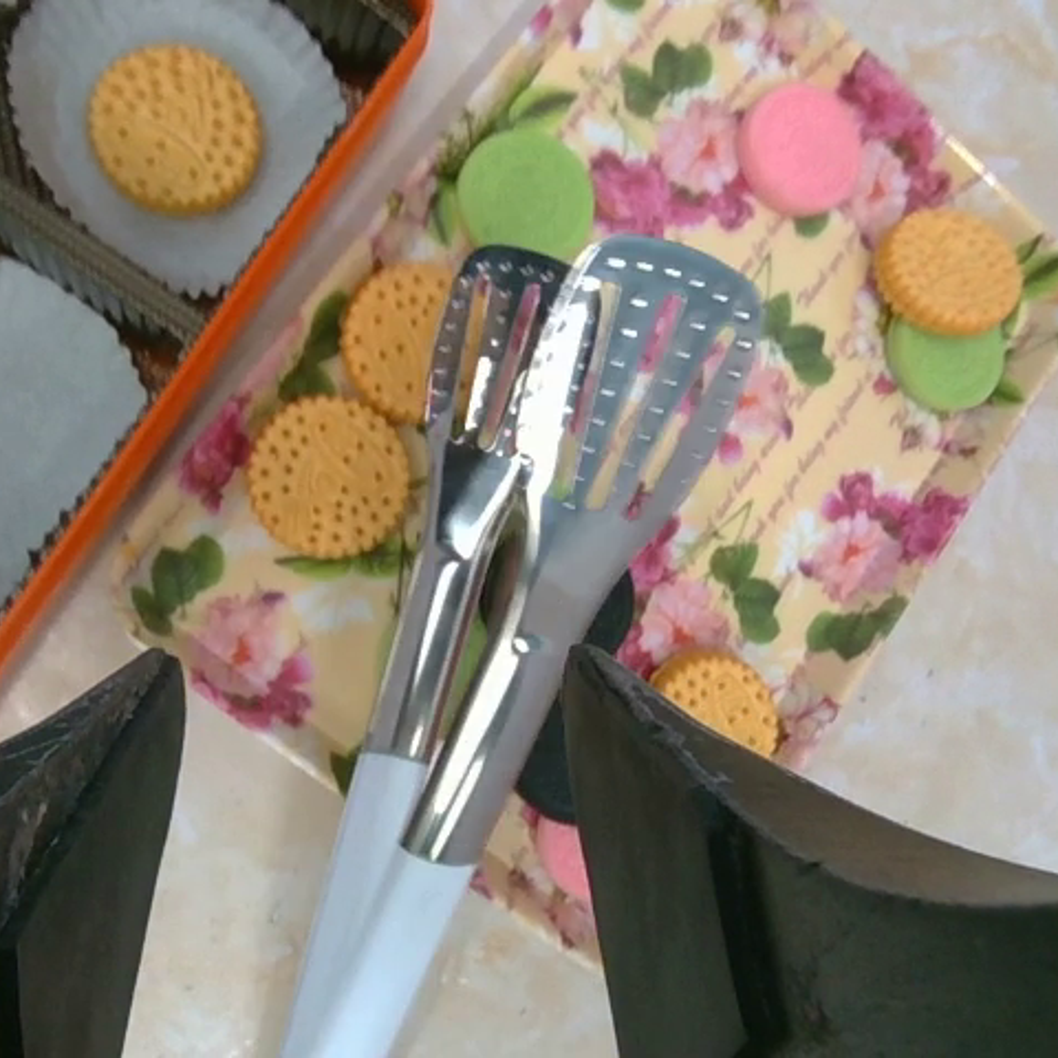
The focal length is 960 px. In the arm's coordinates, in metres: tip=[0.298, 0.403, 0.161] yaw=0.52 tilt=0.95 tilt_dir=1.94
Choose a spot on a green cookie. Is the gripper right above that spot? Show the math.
Green cookie: at (525, 186)
Where the gripper would land: (282, 635)
Gap right in the picture ≈ 0.071 m
Gap up in the picture ≈ 0.139 m
Picture right, in the arm's axes = (cos(yaw), sin(yaw)) = (cos(0.52), sin(0.52)) = (0.868, 0.497)
Picture up, in the arm's axes = (-sin(yaw), cos(yaw)) = (-0.497, 0.868)
Move = gap right × picture right + gap up × picture up = 0.071 × (0.868, 0.497) + 0.139 × (-0.497, 0.868) = (-0.007, 0.156) m
New position = tip + move = (0.298, 0.403) + (-0.007, 0.156) = (0.291, 0.559) m
Length of the move = √((-0.007)² + 0.156²) = 0.156 m
Lined up (within 0.02 m)? 0.156 ≥ 0.02, so no
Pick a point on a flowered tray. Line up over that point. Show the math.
Flowered tray: at (779, 571)
Where the gripper would land: (282, 635)
Gap right in the picture ≈ 0.165 m
Gap up in the picture ≈ 0.021 m
Picture right, in the arm's axes = (cos(yaw), sin(yaw)) = (cos(0.52), sin(0.52)) = (0.868, 0.497)
Picture up, in the arm's axes = (-sin(yaw), cos(yaw)) = (-0.497, 0.868)
Move = gap right × picture right + gap up × picture up = 0.165 × (0.868, 0.497) + 0.021 × (-0.497, 0.868) = (0.133, 0.100) m
New position = tip + move = (0.298, 0.403) + (0.133, 0.100) = (0.431, 0.503) m
Length of the move = √(0.133² + 0.100²) = 0.166 m
Already lined up (within 0.02 m)? 0.166 ≥ 0.02, so no
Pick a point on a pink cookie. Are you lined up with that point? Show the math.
Pink cookie: at (799, 137)
Where the gripper would land: (282, 635)
Gap right in the picture ≈ 0.168 m
Gap up in the picture ≈ 0.167 m
Picture right, in the arm's axes = (cos(yaw), sin(yaw)) = (cos(0.52), sin(0.52)) = (0.868, 0.497)
Picture up, in the arm's axes = (-sin(yaw), cos(yaw)) = (-0.497, 0.868)
Move = gap right × picture right + gap up × picture up = 0.168 × (0.868, 0.497) + 0.167 × (-0.497, 0.868) = (0.063, 0.228) m
New position = tip + move = (0.298, 0.403) + (0.063, 0.228) = (0.361, 0.631) m
Length of the move = √(0.063² + 0.228²) = 0.237 m
Lined up (within 0.02 m)? 0.237 ≥ 0.02, so no
